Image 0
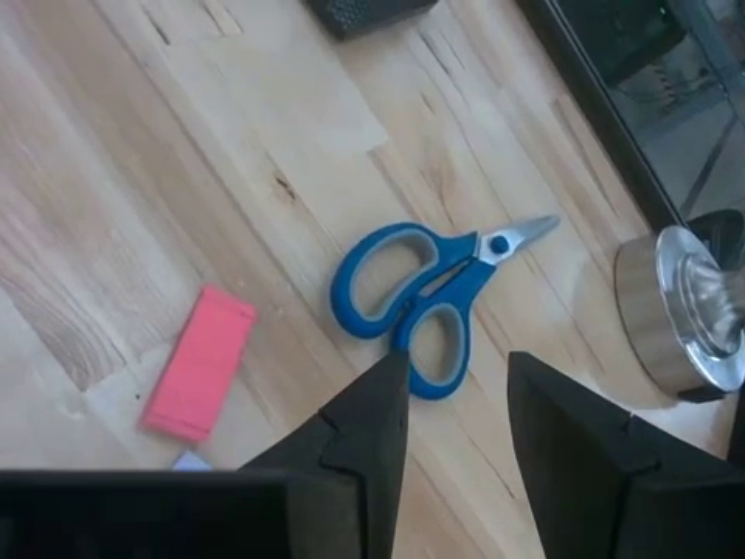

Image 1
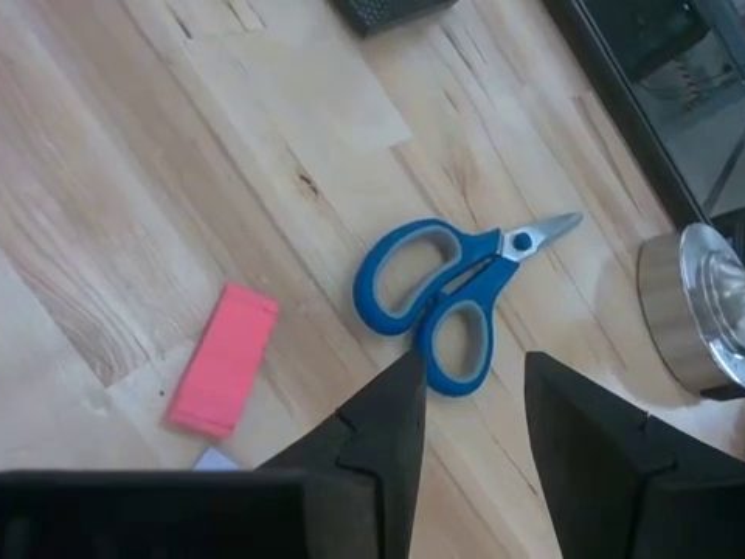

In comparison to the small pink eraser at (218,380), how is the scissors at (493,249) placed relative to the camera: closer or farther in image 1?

Farther.

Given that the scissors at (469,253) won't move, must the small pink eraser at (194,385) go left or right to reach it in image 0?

Right.

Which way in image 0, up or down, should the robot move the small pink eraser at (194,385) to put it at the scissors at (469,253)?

Up.

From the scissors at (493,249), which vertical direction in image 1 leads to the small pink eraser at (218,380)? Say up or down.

Down.

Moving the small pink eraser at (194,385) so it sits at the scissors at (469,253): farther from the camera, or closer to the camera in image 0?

Farther.

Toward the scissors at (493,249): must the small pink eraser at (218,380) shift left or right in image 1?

Right.

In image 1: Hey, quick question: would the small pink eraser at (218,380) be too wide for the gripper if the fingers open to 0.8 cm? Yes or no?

Yes.

